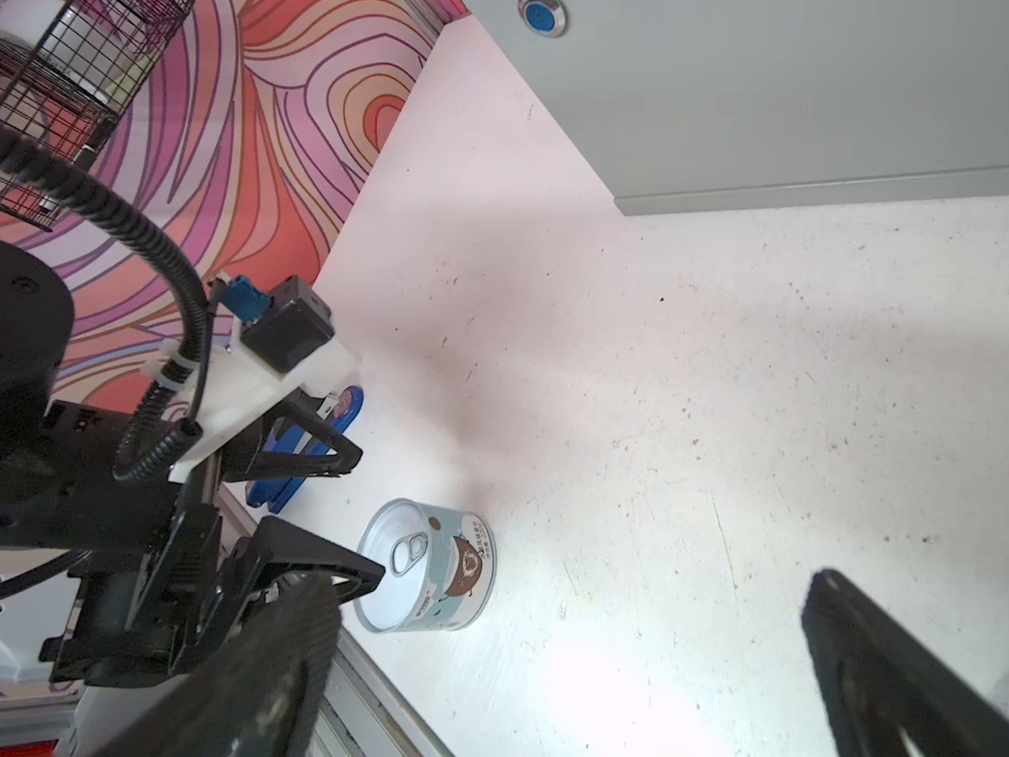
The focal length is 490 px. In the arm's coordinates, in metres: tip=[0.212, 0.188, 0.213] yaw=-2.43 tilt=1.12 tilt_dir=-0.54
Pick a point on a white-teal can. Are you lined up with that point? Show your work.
White-teal can: at (430, 546)
Where the gripper would land, going straight down: (789, 620)
Error right in the picture ≈ -0.192 m
Error up in the picture ≈ 0.042 m
Picture right, in the arm's axes = (cos(yaw), sin(yaw)) = (cos(-2.43), sin(-2.43)) = (-0.757, -0.653)
Picture up, in the arm's axes = (-sin(yaw), cos(yaw)) = (0.653, -0.757)
Move = error right × picture right + error up × picture up = -0.192 × (-0.757, -0.653) + 0.042 × (0.653, -0.757) = (0.173, 0.094) m
Goal = tip + move = (0.212, 0.188) + (0.173, 0.094) = (0.385, 0.282) m
Distance to move = √(0.173² + 0.094²) = 0.197 m
Lined up (within 0.02 m)? 0.197 ≥ 0.02, so no
